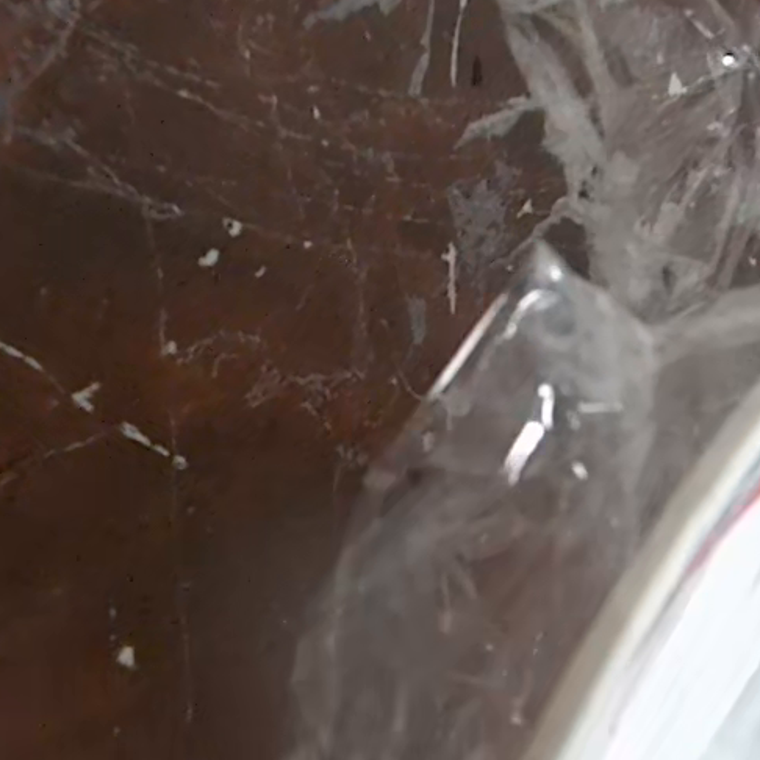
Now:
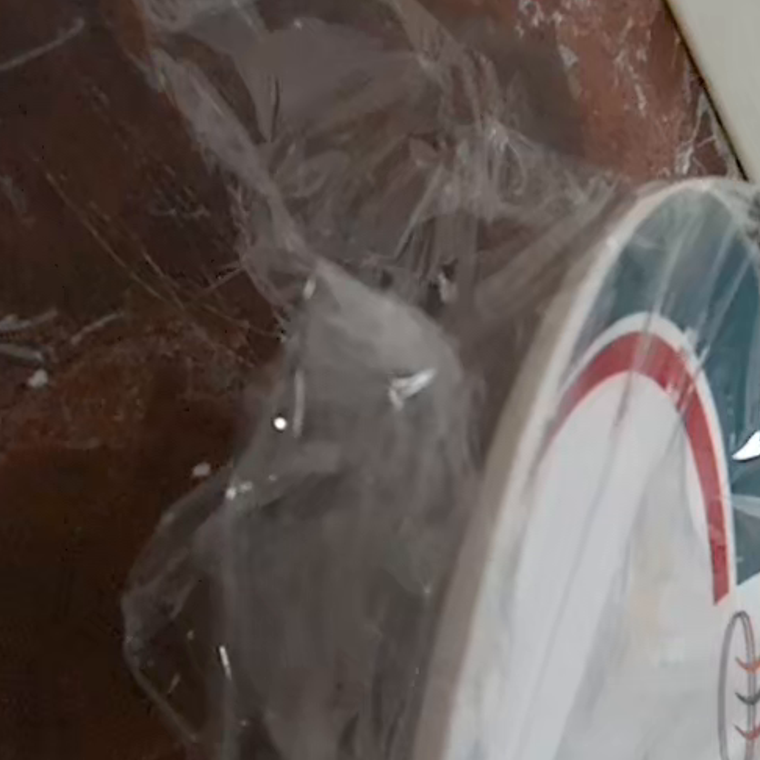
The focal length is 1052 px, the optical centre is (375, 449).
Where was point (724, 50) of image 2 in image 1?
out of view
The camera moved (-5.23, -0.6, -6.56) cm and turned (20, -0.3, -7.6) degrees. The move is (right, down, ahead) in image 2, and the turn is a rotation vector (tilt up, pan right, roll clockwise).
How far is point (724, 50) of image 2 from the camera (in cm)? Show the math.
In image 1: out of view, so can't triangulate
Depth by eye ≈ 25.0 cm
